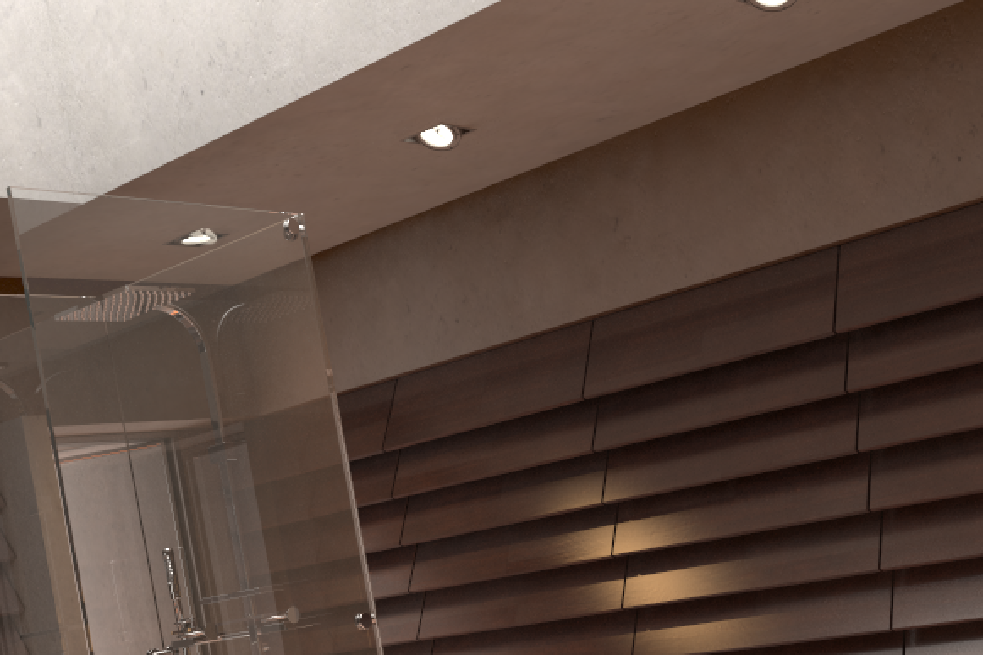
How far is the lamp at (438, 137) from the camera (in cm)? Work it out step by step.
Edge pixels: (407, 137), (464, 137)
Real size ~ 17.4 cm
Size in the image = 464 - 407 = 57 px
Focal length ~ 1500 px
Depth = focal length * real size / size in the image = 1500 * 17.4 / 57 = 457.9 cm
